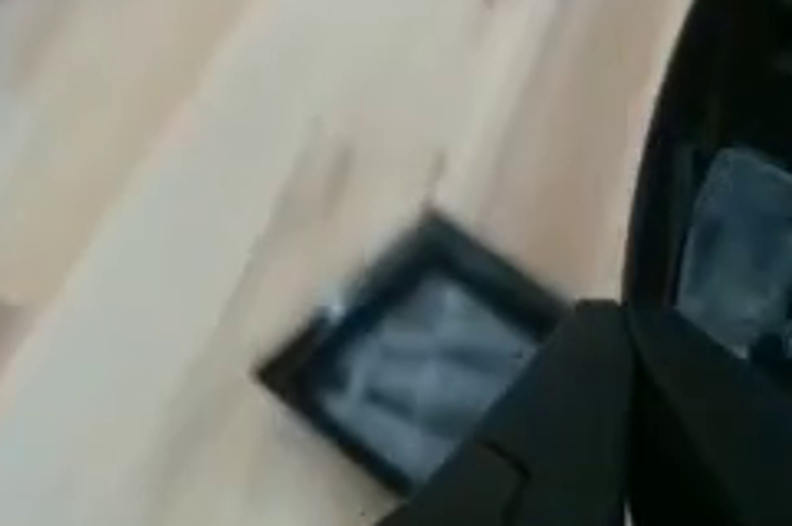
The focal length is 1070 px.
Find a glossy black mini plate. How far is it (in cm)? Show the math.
Position in the image: (402, 359)
Endpoints: (332, 438), (488, 252)
Size in pixels = sqrt((488 - 332)^2 + (438 - 252)^2) = 243 px
True size ≈ 5.7 cm
Distance = focal length * true size / size in pixels = 1070 * 5.7 / 243 = 25.1 cm
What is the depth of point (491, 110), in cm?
31.5
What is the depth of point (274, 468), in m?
0.245
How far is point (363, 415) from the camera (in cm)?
24.4
